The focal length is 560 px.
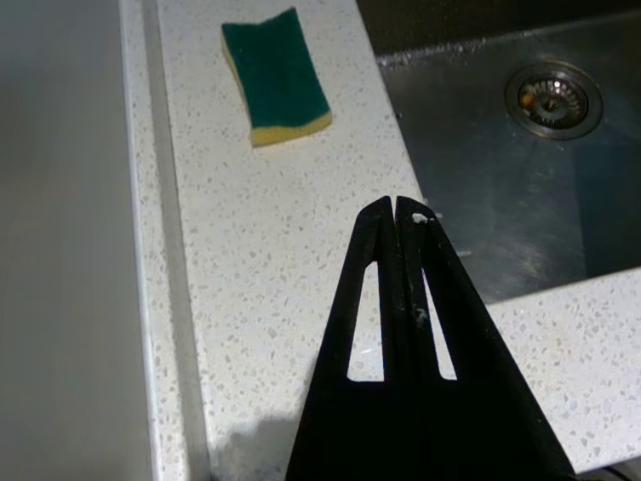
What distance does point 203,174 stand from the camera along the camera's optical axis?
367 millimetres

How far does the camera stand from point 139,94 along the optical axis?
345 millimetres

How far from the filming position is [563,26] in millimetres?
698

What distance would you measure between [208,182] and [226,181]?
0.036 feet

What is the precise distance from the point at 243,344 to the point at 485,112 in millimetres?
461

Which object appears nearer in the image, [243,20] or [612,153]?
[243,20]

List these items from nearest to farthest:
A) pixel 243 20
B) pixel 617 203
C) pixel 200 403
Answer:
pixel 200 403
pixel 243 20
pixel 617 203

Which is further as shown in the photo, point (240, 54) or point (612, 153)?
point (612, 153)

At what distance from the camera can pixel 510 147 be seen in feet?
2.070

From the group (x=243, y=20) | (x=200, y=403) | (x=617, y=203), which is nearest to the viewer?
(x=200, y=403)

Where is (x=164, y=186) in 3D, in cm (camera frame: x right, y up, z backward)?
(-9.3, 3.2, -33.6)

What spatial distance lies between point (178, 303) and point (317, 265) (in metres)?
0.086

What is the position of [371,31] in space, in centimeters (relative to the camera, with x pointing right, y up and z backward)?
(6.2, 25.0, -65.6)

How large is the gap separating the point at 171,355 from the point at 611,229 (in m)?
0.497

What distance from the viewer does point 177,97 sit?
39.2 centimetres

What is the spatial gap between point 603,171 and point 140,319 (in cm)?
54.2

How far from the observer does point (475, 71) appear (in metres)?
0.679

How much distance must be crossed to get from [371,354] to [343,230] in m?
0.081

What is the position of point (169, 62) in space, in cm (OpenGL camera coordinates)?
(-10.8, 12.9, -40.5)

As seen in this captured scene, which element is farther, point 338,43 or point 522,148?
point 522,148

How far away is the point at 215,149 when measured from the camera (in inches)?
14.70

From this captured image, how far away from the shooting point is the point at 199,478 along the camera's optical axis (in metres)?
0.265

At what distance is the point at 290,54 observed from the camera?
1.190 ft
